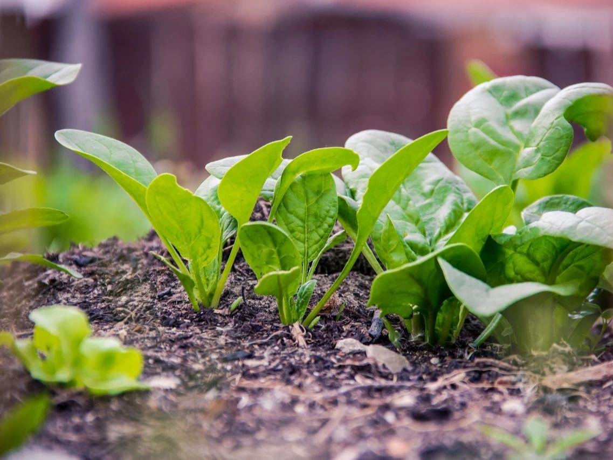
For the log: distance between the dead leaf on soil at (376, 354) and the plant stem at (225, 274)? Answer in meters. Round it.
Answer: around 0.10 meters
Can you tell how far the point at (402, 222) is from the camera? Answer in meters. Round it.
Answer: around 0.50 meters
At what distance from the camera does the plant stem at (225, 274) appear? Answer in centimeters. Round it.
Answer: around 49 centimeters
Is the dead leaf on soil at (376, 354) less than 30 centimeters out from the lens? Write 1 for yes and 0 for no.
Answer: 0
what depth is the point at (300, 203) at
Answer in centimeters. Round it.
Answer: around 48 centimeters
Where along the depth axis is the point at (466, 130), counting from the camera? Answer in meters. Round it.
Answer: around 0.51 meters
